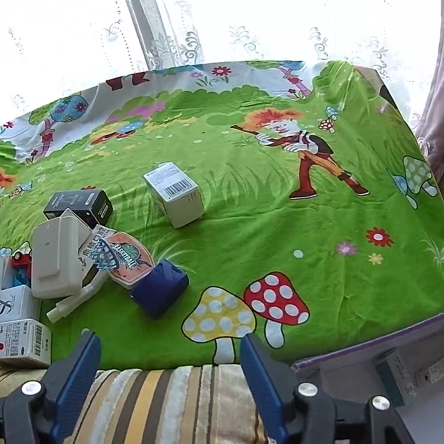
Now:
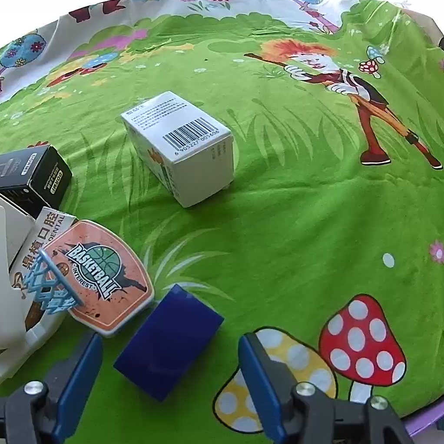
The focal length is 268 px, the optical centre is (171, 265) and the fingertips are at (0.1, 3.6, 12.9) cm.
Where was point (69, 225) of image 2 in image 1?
[111, 234]
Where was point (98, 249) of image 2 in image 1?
[127, 246]
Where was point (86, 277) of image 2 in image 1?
[120, 258]
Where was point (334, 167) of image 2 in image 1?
[270, 203]
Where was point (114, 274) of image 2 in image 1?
[134, 258]
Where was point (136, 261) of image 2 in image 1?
[147, 253]
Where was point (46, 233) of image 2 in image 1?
[98, 238]
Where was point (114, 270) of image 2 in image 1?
[135, 256]
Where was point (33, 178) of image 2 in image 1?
[92, 207]
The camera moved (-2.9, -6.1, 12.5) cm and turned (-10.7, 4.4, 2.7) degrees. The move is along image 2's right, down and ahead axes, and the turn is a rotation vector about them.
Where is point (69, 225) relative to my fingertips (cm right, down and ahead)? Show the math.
Match in image 1: (111, 234)
Lens distortion: small
Without the rotation = (111, 234) rotated by (10.7, -4.4, -2.7) degrees = (83, 184)
Parallax in y = 184 − 225 = -41 px
Pixels from centre = 184 − 265 = -81 px
Depth = (focal length × move down − pixels from centre × move ahead) / parallax = (268 × (-6.1) − (-81) × 12.5) / (-41) = (-1634.8 − (-1012.5)) / (-41) = -622.3 / (-41) = 15.2 cm
Right of the camera ≈ -6.1 cm
Down from the camera ≈ -2.4 cm
From the fingertips = (right, down, depth) − fingertips = (-6.1, -2.4, 15.2) − (0.1, 3.6, 12.9) = (-6.2, -6.0, 2.3) cm
If I closed now, would that point be between the fingertips? no
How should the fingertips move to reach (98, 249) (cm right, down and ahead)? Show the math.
Match in image 1: (127, 246)
Lens distortion: small
Without the rotation = (127, 246) rotated by (10.7, -4.4, -2.7) degrees = (102, 196)
Parallax in y = 196 − 249 = -53 px
Pixels from centre = 196 − 265 = -69 px
Depth = (focal length × move down − pixels from centre × move ahead) / parallax = (268 × (-6.1) − (-69) × 12.5) / (-53) = (-1634.8 − (-862.5)) / (-53) = -772.3 / (-53) = 14.6 cm
Right of the camera = (x − centre x) × depth / focal length = (98 − 171) × 14.6 / 268 = -4.0 cm
Down from the camera = (y − centre y) × depth / focal length = (249 − 265) × 14.6 / 268 = -0.9 cm
From the fingertips = (right, down, depth) − fingertips = (-4.0, -0.9, 14.6) − (0.1, 3.6, 12.9) = (-4.1, -4.5, 1.7) cm
If I closed now, would that point be between the fingertips? no
